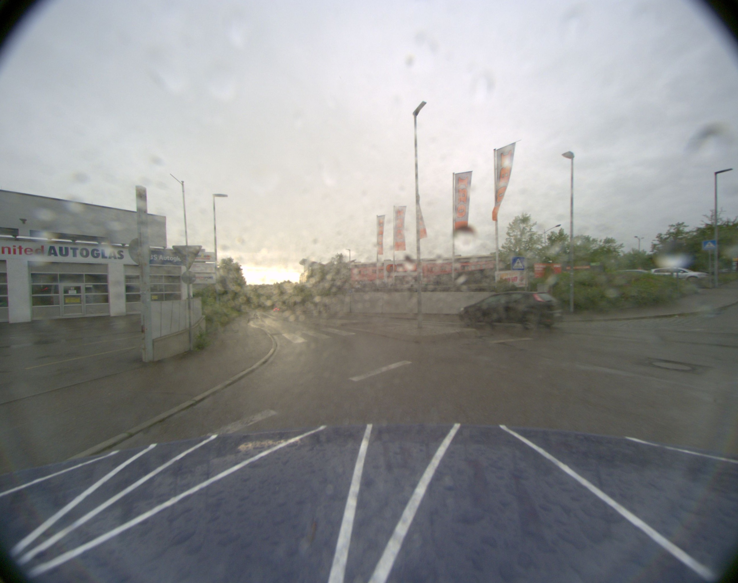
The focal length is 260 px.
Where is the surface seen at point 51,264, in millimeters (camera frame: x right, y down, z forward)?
(-19084, -1793, 15502)

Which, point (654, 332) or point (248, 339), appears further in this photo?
point (248, 339)

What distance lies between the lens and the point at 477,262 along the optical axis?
206 feet

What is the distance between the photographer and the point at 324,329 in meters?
14.8

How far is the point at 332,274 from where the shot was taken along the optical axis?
1760 inches

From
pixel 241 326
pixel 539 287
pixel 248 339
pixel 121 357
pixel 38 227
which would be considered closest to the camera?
pixel 121 357

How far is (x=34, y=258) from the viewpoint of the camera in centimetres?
1482

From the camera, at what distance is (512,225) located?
1395 inches

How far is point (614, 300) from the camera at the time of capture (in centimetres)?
1275

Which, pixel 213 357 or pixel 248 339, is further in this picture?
pixel 248 339

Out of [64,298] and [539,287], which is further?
[64,298]

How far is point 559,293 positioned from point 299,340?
15.0 m

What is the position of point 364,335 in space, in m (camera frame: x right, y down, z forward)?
(-0.24, 1.71, 10.74)

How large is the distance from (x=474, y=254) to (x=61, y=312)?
81.4 metres

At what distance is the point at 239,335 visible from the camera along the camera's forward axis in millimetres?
13976

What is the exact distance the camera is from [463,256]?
7920 cm

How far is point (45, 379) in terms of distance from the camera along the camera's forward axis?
5184 mm

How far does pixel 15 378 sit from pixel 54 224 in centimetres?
3108

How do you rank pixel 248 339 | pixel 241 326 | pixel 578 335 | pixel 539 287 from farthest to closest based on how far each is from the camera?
pixel 241 326
pixel 539 287
pixel 248 339
pixel 578 335

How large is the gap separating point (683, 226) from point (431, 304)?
199 ft

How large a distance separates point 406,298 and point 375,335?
44.7ft

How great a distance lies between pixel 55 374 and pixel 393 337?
8346 mm

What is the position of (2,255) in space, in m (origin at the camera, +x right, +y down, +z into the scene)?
(-19.97, -2.12, 14.06)
